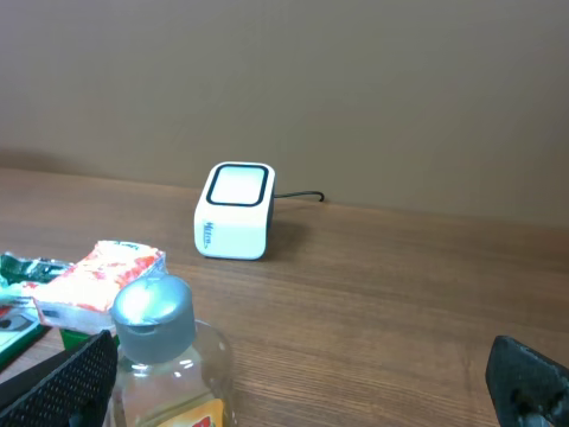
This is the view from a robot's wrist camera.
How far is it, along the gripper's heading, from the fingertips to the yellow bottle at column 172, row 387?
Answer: 4.5cm
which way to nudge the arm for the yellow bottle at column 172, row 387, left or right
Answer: left
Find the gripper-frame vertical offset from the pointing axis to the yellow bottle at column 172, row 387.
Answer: down by 6.4cm
